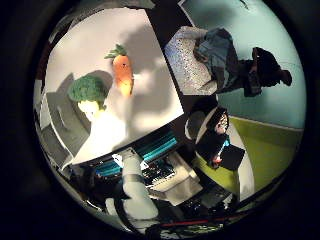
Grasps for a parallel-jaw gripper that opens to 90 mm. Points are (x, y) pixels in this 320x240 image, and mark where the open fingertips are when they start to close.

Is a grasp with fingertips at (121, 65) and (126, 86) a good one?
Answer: No

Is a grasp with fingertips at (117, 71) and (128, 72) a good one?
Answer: No

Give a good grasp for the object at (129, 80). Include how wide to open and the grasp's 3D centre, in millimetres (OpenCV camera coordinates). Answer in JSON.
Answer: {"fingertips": [[113, 79], [134, 73]], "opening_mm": 84, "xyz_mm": [-166, -94, 237]}

